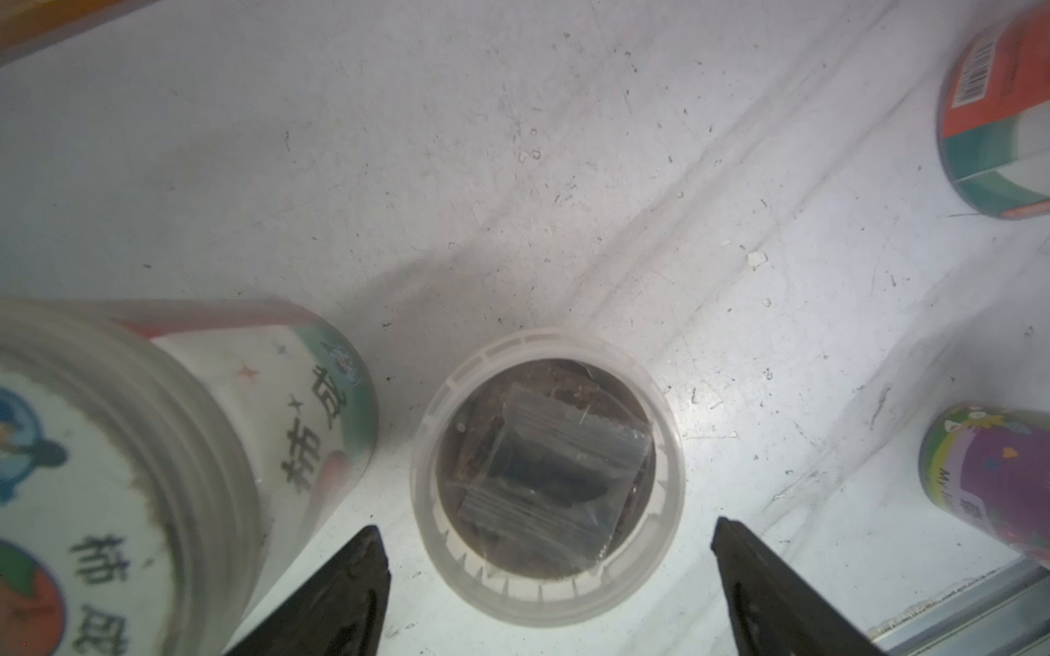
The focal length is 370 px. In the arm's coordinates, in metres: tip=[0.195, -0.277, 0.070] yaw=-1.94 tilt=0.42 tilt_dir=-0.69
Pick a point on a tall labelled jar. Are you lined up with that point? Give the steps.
Tall labelled jar: pixel (170, 454)
Going straight down, the gripper lands at: (524, 451)
Gap right in the picture ≈ -0.065 m
Gap up in the picture ≈ 0.035 m
Picture right, in the arm's axes = (cos(yaw), sin(yaw)) = (cos(-1.94), sin(-1.94)) = (-0.361, -0.933)
Picture up, in the arm's axes = (-sin(yaw), cos(yaw)) = (0.933, -0.361)
Move = gap right * picture right + gap up * picture up = -0.065 * (-0.361, -0.933) + 0.035 * (0.933, -0.361) = (0.056, 0.048) m
Goal = tip + move = (0.195, -0.277) + (0.056, 0.048) = (0.251, -0.229) m
Distance to move = sqrt(0.056^2 + 0.048^2) = 0.074 m
Lined up (within 0.02 m)? 0.074 >= 0.02, so no
